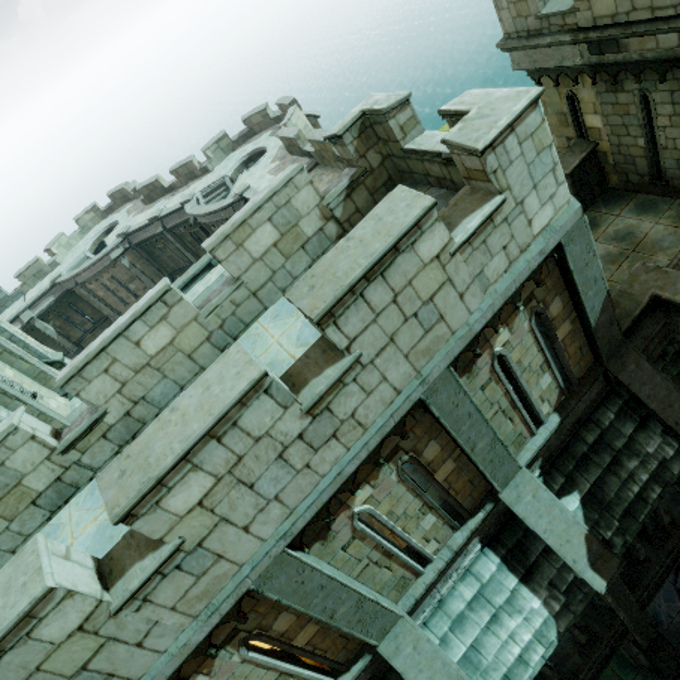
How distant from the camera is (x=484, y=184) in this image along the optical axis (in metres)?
6.11

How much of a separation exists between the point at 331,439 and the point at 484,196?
3.75 meters

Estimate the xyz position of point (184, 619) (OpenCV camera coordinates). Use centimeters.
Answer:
(-179, 322, 616)

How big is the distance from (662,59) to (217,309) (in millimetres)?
9821

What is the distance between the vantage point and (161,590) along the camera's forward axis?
5.81m

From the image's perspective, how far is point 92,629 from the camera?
18.2 feet

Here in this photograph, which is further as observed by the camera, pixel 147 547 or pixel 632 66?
pixel 632 66

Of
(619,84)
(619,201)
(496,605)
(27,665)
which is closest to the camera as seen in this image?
(27,665)

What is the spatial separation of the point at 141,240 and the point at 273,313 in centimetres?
3067

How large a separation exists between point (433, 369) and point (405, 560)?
12.1ft

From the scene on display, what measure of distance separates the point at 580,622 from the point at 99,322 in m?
38.7

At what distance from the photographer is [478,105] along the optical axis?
600 centimetres

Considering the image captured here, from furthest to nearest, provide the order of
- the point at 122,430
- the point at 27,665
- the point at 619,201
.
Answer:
the point at 619,201, the point at 122,430, the point at 27,665

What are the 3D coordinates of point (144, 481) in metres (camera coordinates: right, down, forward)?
(-1.96, 1.39, 5.18)

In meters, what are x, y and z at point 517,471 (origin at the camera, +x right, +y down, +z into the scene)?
(3.22, 2.31, 8.75)

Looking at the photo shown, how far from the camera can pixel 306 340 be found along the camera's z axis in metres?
7.72

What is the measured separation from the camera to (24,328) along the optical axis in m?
37.6

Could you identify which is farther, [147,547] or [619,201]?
[619,201]

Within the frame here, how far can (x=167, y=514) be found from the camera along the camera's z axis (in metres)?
5.44

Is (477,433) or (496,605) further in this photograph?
(496,605)

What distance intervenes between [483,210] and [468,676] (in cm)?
818

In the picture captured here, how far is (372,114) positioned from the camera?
8.08 m

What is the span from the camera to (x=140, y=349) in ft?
26.6
